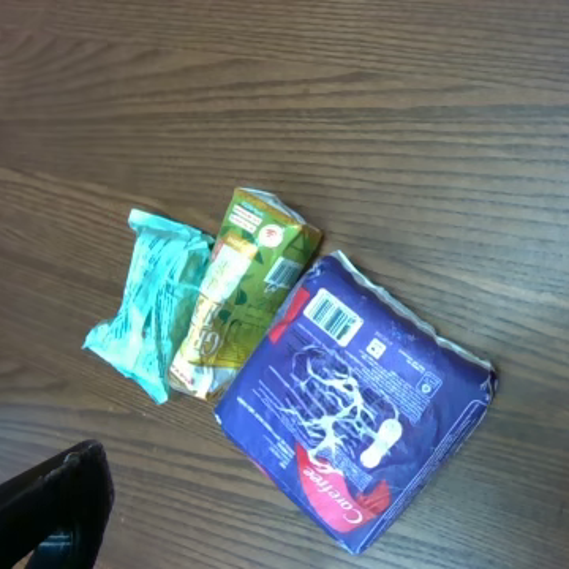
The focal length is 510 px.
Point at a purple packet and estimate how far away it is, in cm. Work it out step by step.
Position in the image: (354, 402)
Edges: (280, 488), (416, 317)
Size in pixels = sqrt((416 - 280)^2 + (488 - 317)^2) = 218 px
Actual size ≈ 12.6 cm
Distance = focal length * actual size / size in pixels = 510 * 12.6 / 218 = 29.5 cm
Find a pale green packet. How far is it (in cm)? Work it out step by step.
Position in the image: (136, 339)
Edges: (124, 373), (177, 224)
Size in pixels = sqrt((177 - 124)^2 + (373 - 224)^2) = 158 px
Actual size ≈ 11.3 cm
Distance = focal length * actual size / size in pixels = 510 * 11.3 / 158 = 36.5 cm
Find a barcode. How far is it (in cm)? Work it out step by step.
Position in the image: (326, 310)
Edges: (313, 300), (354, 334)
Size in pixels = sqrt((354 - 313)^2 + (334 - 300)^2) = 53 px
Actual size ≈ 3.1 cm
Distance = focal length * actual size / size in pixels = 510 * 3.1 / 53 = 29.8 cm
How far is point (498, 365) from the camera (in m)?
0.315
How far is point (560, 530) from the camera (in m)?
0.298
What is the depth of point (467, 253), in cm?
32.5
